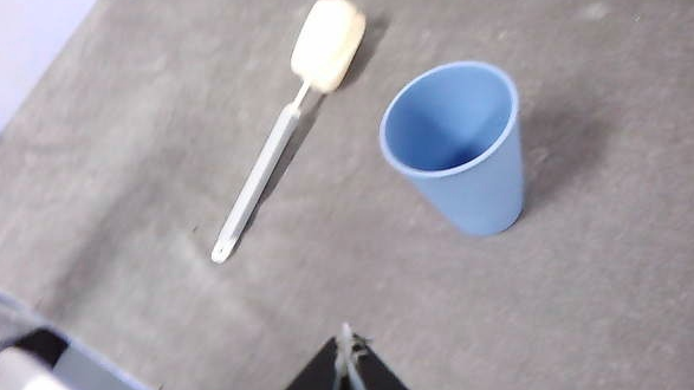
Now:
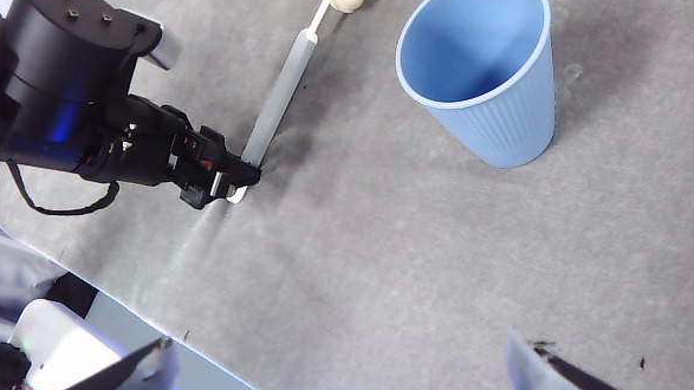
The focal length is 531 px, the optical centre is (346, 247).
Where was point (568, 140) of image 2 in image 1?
[535, 214]
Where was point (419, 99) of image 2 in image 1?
[399, 169]
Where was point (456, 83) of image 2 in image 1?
[434, 156]
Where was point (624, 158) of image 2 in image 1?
[586, 232]
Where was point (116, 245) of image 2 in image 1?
[94, 299]
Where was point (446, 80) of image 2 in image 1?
[424, 153]
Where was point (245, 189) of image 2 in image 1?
[230, 249]
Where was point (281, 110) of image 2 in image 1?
[270, 176]
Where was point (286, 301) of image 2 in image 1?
[265, 359]
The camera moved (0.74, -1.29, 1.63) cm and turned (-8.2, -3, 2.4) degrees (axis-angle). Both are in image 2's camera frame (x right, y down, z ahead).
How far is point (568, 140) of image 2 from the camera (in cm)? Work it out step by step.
Same point in image 1: (535, 214)
Lens distortion: small
Without the rotation = (535, 214) rotated by (8.2, 3, -2.4) degrees = (568, 126)
Shift in y = 126 − 140 = -14 px
Pixels from centre = 126 − 247 = -121 px
Depth = (focal length × move down − pixels from centre × move ahead) / shift = (531 × (-1.29) − (-121) × 1.63) / (-14) = (-684.99 − (-197.23)) / (-14) = -487.76 / (-14) = 34.8 cm
